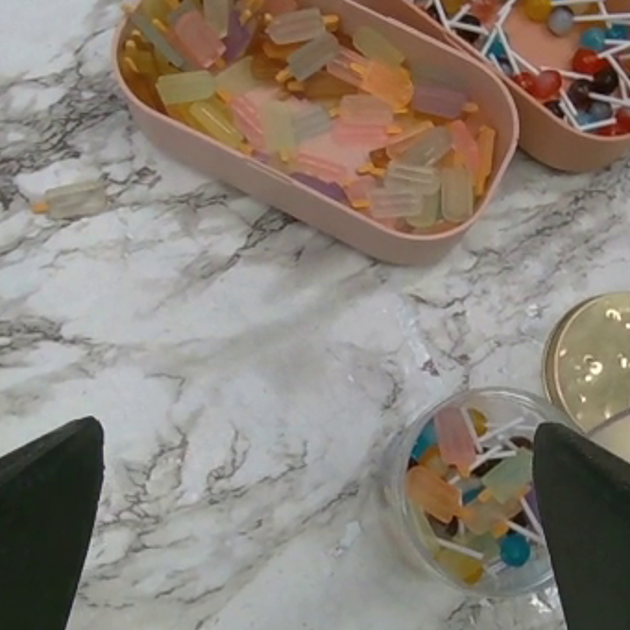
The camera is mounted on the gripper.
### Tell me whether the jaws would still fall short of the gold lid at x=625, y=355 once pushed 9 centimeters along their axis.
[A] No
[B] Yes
B

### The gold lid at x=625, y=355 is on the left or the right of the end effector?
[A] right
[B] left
A

